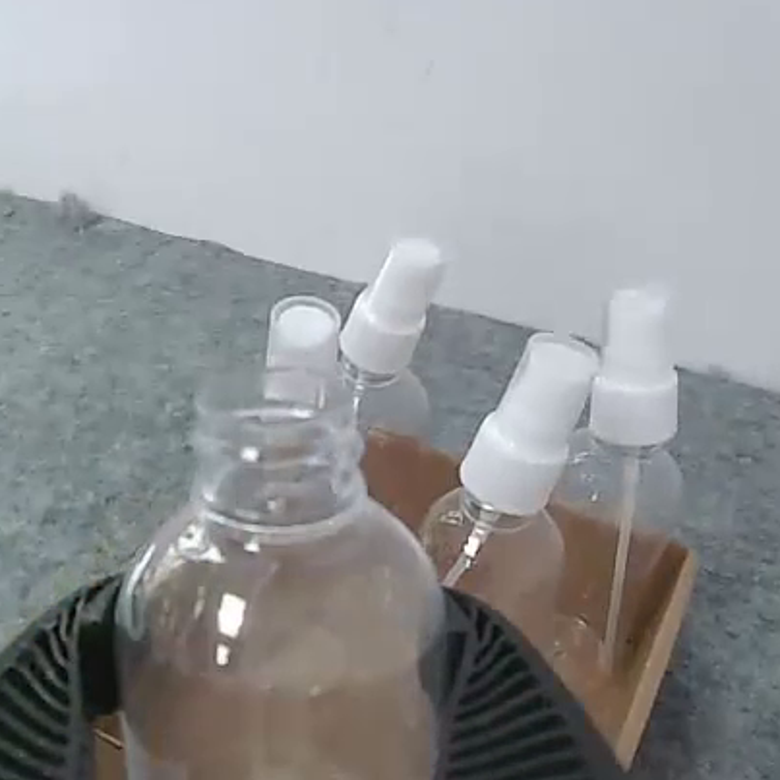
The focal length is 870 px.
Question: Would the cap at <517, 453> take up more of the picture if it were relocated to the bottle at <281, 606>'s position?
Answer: yes

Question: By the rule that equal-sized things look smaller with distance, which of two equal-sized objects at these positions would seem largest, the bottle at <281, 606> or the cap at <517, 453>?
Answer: the bottle

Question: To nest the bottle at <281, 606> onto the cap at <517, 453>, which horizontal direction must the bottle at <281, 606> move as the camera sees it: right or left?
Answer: right

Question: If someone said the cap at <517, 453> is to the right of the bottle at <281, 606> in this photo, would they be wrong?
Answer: no

